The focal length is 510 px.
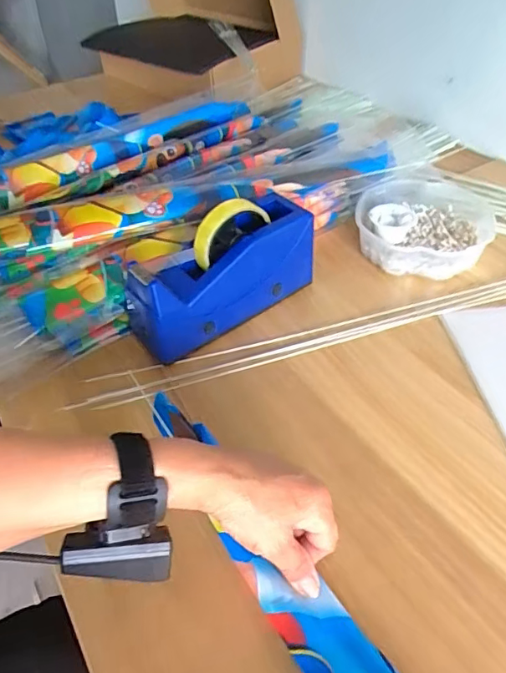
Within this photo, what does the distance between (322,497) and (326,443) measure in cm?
11.4

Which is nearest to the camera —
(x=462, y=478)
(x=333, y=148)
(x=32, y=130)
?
(x=462, y=478)

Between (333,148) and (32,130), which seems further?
(32,130)

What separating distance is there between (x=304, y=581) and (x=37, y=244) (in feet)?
1.343

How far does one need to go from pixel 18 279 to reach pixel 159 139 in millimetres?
355

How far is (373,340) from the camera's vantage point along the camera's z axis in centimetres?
53.8

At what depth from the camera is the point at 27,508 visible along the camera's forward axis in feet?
0.907

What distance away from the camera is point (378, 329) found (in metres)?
0.549

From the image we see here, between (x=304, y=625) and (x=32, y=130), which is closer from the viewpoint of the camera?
(x=304, y=625)

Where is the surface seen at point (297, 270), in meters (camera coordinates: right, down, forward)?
(0.048, -0.072, 0.557)

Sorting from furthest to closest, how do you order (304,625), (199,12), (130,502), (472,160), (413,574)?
(199,12) > (472,160) > (413,574) > (304,625) > (130,502)

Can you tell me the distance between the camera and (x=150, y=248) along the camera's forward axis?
1.807 feet

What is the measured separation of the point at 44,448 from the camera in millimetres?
285

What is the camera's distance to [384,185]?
25.88 inches

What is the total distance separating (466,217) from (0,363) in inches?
22.34

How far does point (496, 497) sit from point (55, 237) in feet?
1.566

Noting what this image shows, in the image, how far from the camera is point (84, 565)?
31.5 centimetres

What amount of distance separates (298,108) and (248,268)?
0.495 m

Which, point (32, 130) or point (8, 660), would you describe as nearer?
point (8, 660)

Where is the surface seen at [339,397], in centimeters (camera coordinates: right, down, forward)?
(8.1, 5.7, 48.5)

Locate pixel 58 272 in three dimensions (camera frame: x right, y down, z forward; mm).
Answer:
(-206, -68, 533)

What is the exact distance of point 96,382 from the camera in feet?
1.636

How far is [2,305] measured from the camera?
508 mm
